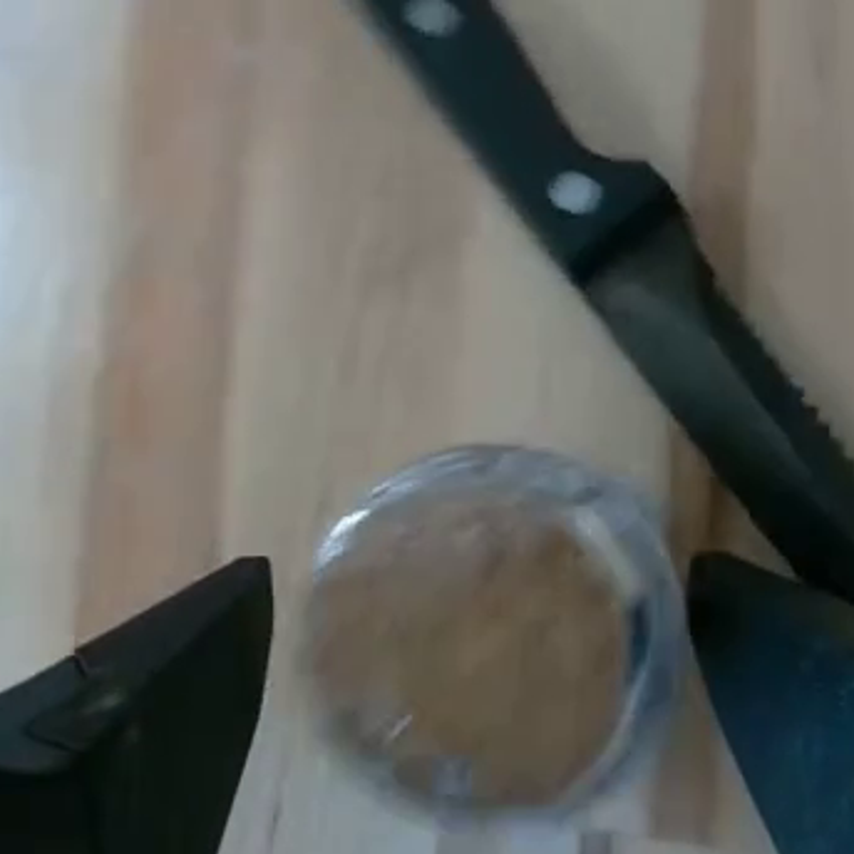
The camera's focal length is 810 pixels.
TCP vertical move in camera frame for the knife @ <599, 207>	up
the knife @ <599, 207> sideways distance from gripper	2 centimetres to the right
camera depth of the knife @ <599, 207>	12 centimetres
